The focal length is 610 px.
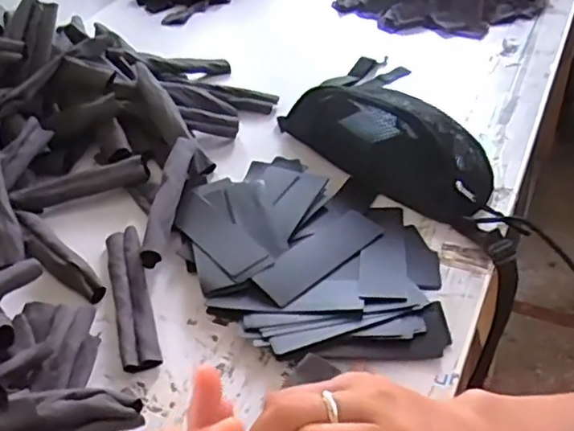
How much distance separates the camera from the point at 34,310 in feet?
1.846

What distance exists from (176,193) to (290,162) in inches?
5.84

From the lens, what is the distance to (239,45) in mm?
1239

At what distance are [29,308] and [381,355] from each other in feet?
1.074

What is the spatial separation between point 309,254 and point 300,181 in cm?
12.3

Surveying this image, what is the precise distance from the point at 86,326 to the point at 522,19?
2.718ft

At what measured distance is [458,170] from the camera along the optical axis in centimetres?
64.7

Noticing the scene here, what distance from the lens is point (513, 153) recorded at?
728 millimetres

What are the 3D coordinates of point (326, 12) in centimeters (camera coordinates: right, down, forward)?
(7.3, -37.1, 111.1)

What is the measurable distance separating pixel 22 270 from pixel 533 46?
79.7 centimetres

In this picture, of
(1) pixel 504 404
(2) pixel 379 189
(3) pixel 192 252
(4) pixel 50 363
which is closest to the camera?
(1) pixel 504 404

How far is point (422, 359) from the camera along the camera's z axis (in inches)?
20.72

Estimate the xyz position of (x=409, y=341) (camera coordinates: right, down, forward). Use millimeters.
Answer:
(107, 110, 533)

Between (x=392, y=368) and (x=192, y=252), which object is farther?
(x=192, y=252)

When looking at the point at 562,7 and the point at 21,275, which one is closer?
the point at 21,275

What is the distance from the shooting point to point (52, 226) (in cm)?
69.2

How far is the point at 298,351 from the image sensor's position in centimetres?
52.8

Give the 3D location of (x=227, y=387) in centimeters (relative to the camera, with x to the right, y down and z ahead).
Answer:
(-5.2, 14.9, 52.8)

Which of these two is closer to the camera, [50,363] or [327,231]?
[50,363]

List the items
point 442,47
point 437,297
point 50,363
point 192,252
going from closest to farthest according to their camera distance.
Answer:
1. point 50,363
2. point 437,297
3. point 192,252
4. point 442,47

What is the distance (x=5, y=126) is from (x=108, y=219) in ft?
0.696

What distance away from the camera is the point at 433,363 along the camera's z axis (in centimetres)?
52.2

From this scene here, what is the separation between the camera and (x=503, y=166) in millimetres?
717
